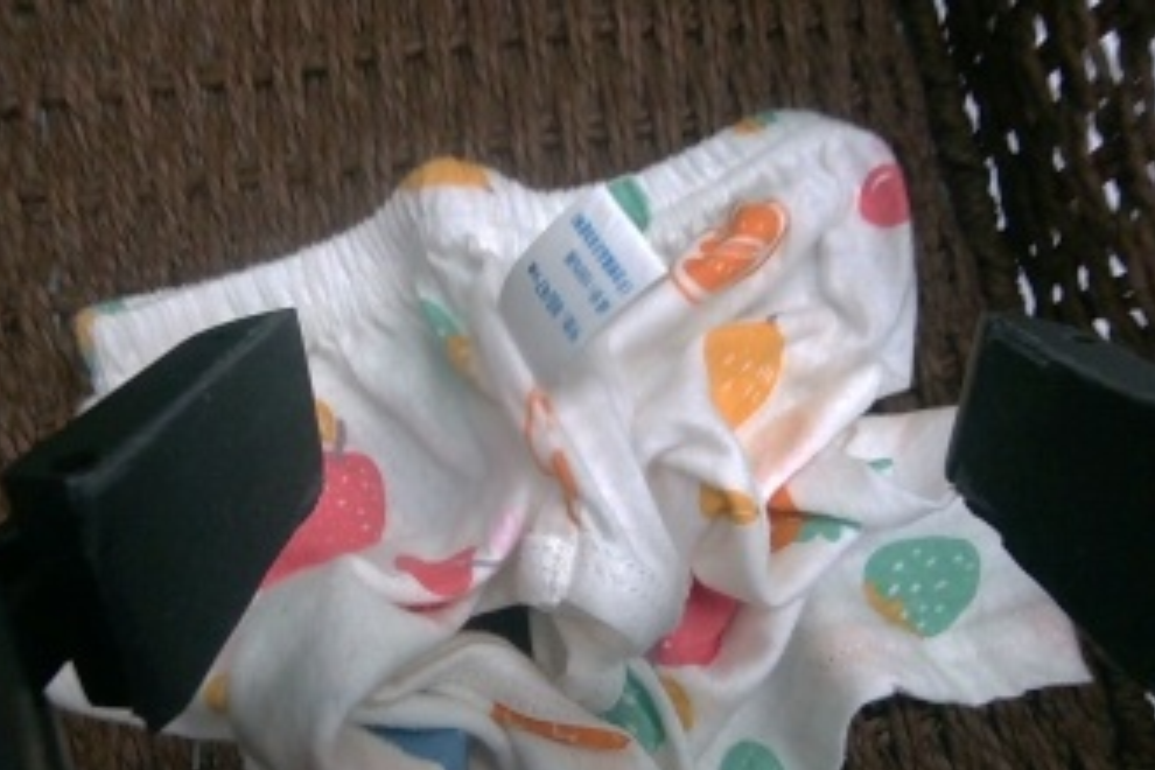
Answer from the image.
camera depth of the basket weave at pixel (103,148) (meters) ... 0.17
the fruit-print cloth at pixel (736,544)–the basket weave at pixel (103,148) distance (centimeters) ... 16
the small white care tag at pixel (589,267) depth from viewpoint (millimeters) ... 113
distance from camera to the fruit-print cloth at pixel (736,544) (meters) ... 0.14
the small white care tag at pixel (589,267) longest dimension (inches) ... 1
